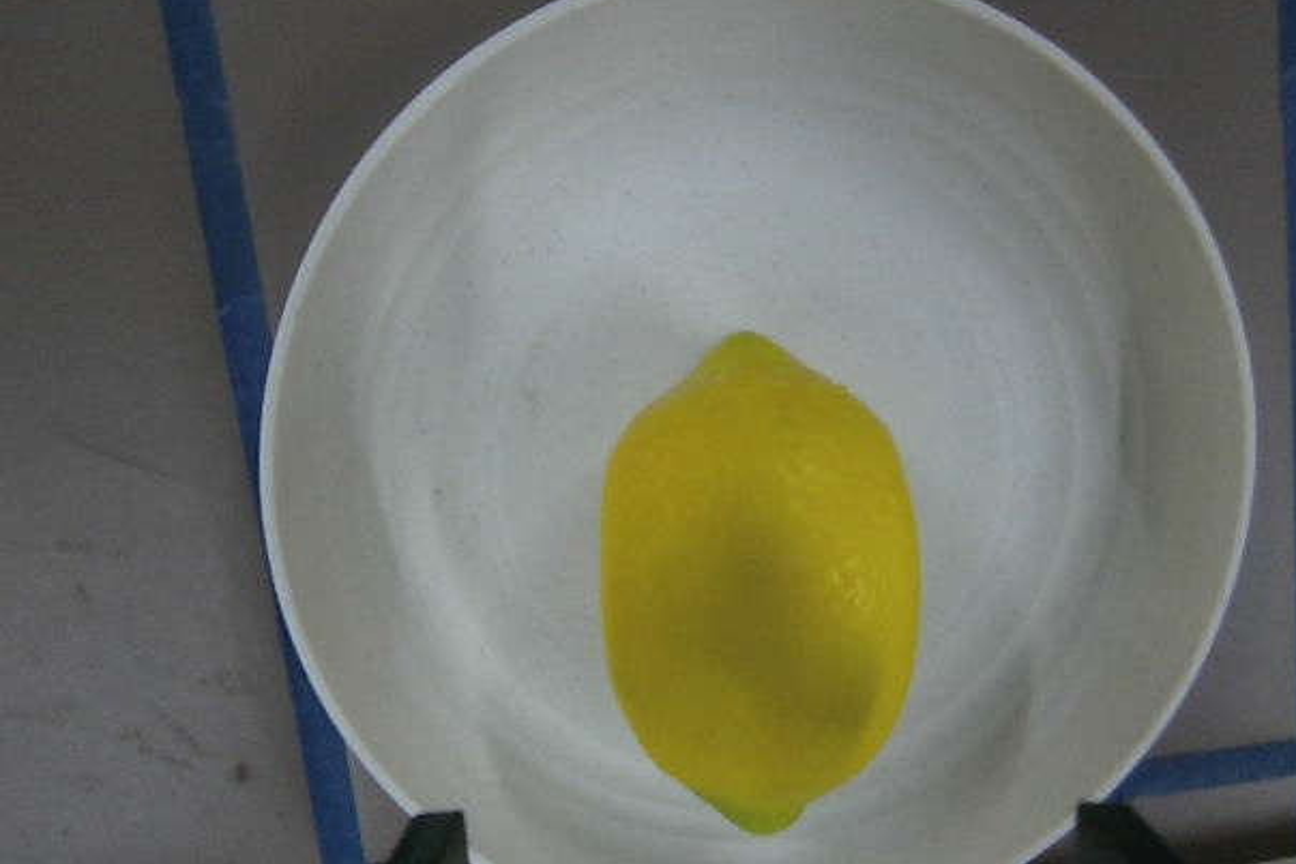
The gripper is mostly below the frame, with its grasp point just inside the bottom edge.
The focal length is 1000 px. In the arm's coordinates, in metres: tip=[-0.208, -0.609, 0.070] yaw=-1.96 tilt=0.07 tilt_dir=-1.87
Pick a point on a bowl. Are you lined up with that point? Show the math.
Bowl: at (827, 157)
Where the gripper would land: (753, 792)
Error right in the image ≈ 0.023 m
Error up in the image ≈ 0.115 m
Image right, in the arm's axes = (cos(yaw), sin(yaw)) = (cos(-1.96), sin(-1.96)) = (-0.379, -0.925)
Image up, in the arm's axes = (-sin(yaw), cos(yaw)) = (0.925, -0.379)
Move = error right × image right + error up × image up = 0.023 × (-0.379, -0.925) + 0.115 × (0.925, -0.379) = (0.098, -0.065) m
Target = tip + move = (-0.208, -0.609) + (0.098, -0.065) = (-0.110, -0.674) m
Length of the move = √(0.098² + (-0.065)²) = 0.118 m
Lined up (within 0.02 m)? 0.118 ≥ 0.02, so no
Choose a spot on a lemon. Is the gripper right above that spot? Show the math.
Lemon: at (760, 556)
Where the gripper would land: (753, 792)
Error right in the image ≈ 0.001 m
Error up in the image ≈ 0.043 m
Image right, in the arm's axes = (cos(yaw), sin(yaw)) = (cos(-1.96), sin(-1.96)) = (-0.379, -0.925)
Image up, in the arm's axes = (-sin(yaw), cos(yaw)) = (0.925, -0.379)
Move = error right × image right + error up × image up = 0.001 × (-0.379, -0.925) + 0.043 × (0.925, -0.379) = (0.039, -0.017) m
Target = tip + move = (-0.208, -0.609) + (0.039, -0.017) = (-0.169, -0.626) m
Length of the move = √(0.039² + (-0.017)²) = 0.043 m
Lined up (within 0.02 m)? 0.043 ≥ 0.02, so no
